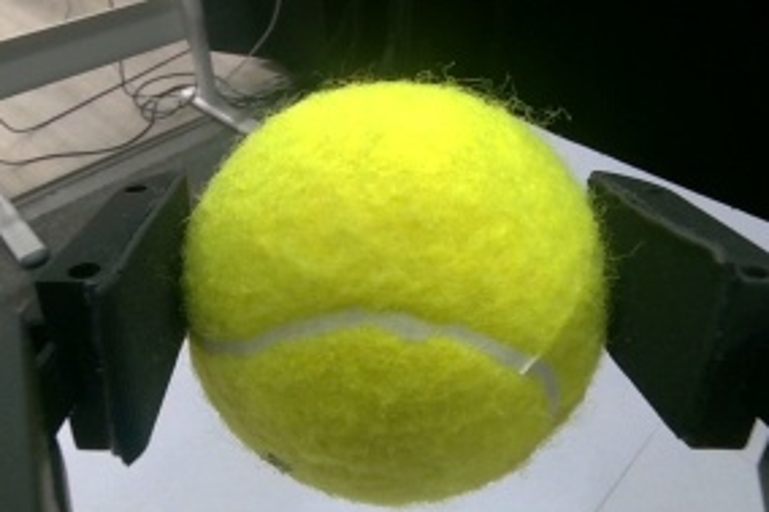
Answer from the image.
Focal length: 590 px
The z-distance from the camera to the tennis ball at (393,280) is 8 centimeters.
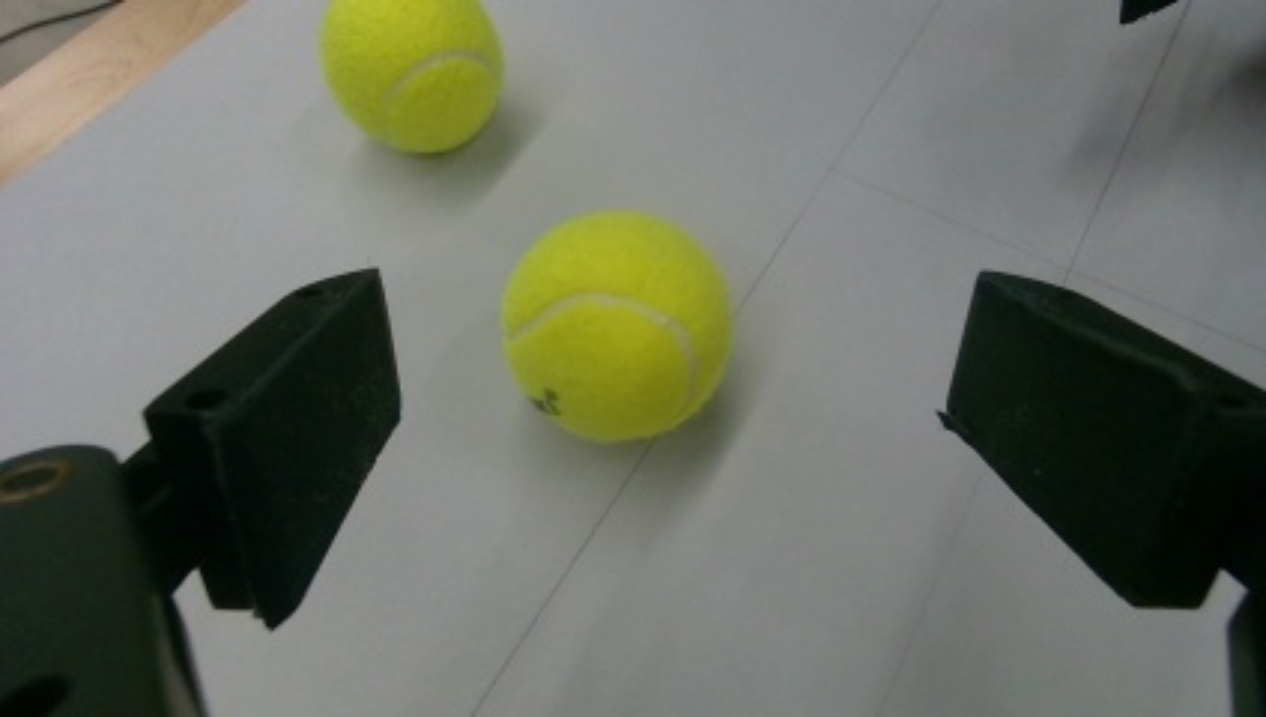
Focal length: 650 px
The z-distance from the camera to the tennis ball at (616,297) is 16 centimeters.
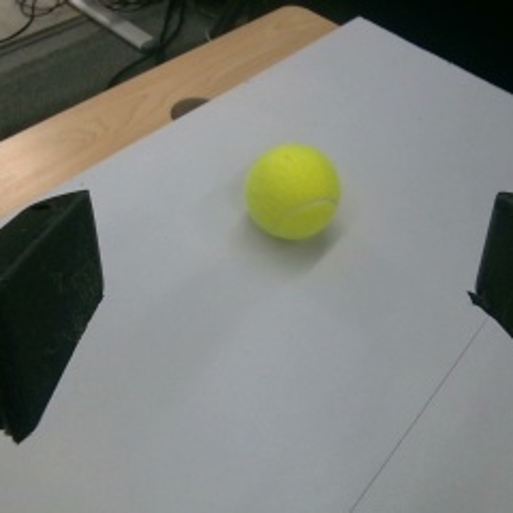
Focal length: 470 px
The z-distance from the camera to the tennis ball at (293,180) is 30 centimeters.
